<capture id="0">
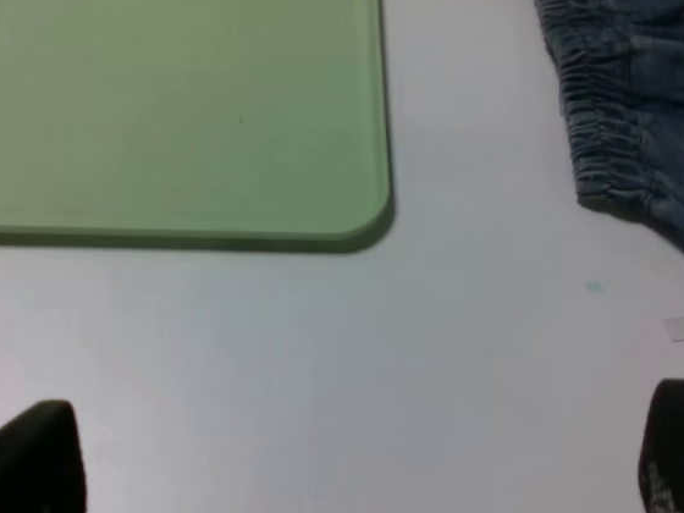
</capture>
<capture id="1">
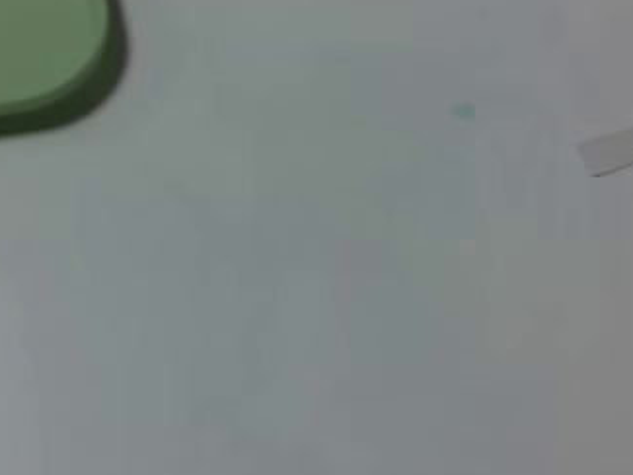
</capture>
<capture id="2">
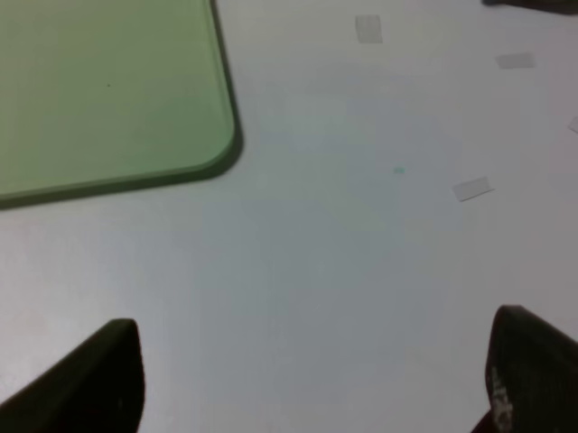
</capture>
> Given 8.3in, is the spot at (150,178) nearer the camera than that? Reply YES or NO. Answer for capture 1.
NO.
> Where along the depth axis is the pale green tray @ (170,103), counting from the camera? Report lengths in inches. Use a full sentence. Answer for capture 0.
The pale green tray @ (170,103) sits 15in from the camera.
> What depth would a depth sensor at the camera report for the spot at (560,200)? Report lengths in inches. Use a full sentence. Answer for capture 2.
The camera is separated from the spot at (560,200) by 14in.
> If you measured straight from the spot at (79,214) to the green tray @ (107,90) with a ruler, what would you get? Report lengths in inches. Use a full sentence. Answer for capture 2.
The distance from the spot at (79,214) to the green tray @ (107,90) is 3in.
